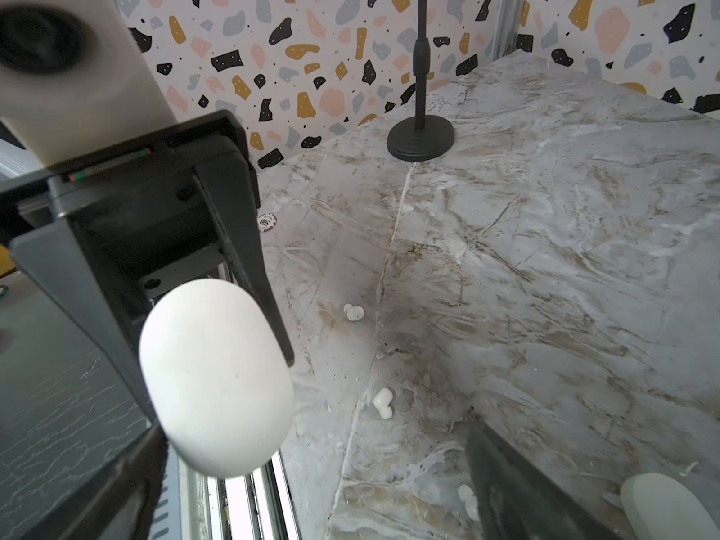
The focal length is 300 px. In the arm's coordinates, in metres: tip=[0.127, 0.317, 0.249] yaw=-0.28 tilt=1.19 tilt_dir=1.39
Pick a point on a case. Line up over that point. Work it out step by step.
Case: at (216, 378)
Where the gripper would land: (378, 507)
Gap right in the image ≈ -0.024 m
Gap up in the image ≈ 0.013 m
Image right, in the arm's axes = (cos(yaw), sin(yaw)) = (cos(-0.28), sin(-0.28)) = (0.961, -0.276)
Image up, in the arm's axes = (-sin(yaw), cos(yaw)) = (0.276, 0.961)
Move = gap right × image right + gap up × image up = -0.024 × (0.961, -0.276) + 0.013 × (0.276, 0.961) = (-0.019, 0.019) m
New position = tip + move = (0.127, 0.317) + (-0.019, 0.019) = (0.108, 0.336) m
Distance to move = √((-0.019)² + 0.019²) = 0.027 m
Lined up already (within 0.02 m)? 0.027 ≥ 0.02, so no
